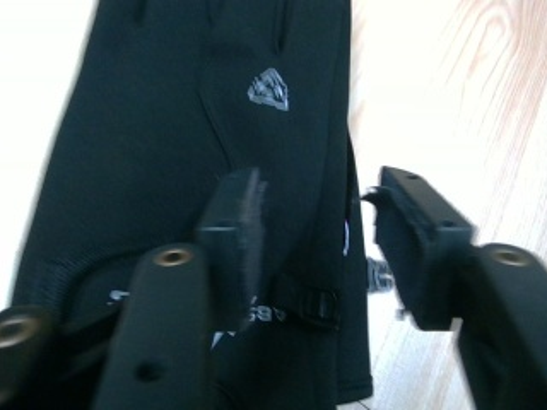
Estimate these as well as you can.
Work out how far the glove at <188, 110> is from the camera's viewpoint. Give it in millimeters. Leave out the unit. 151
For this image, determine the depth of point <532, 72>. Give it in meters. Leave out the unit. 0.181
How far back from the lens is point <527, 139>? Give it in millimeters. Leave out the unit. 167
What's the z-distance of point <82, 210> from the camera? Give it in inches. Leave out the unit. 5.1
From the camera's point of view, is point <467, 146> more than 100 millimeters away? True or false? true
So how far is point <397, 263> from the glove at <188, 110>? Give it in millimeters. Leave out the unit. 103
